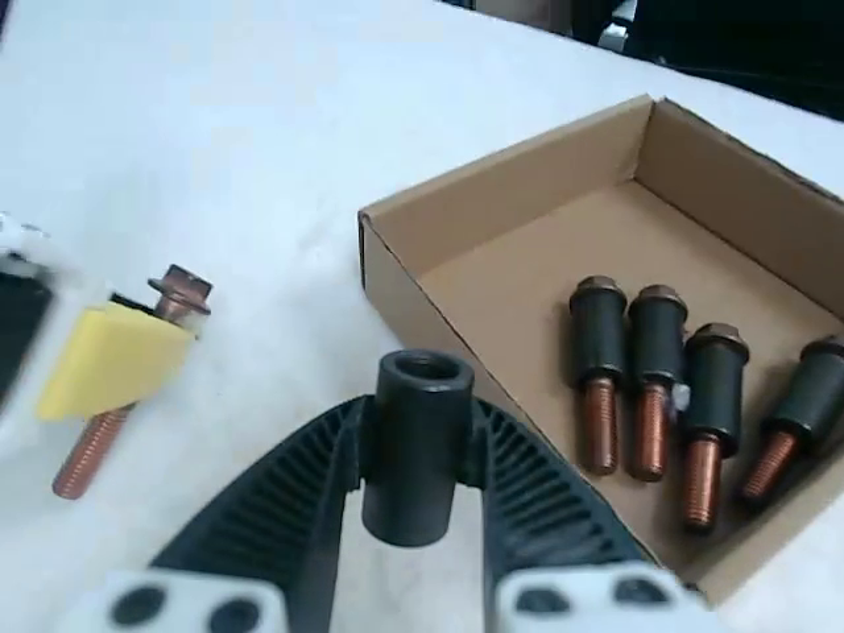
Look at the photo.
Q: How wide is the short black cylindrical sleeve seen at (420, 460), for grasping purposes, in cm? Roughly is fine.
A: Approximately 2 centimeters
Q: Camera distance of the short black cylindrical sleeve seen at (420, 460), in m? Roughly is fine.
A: Approximately 0.12 meters
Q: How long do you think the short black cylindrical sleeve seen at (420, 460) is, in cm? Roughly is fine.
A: Approximately 4 centimeters
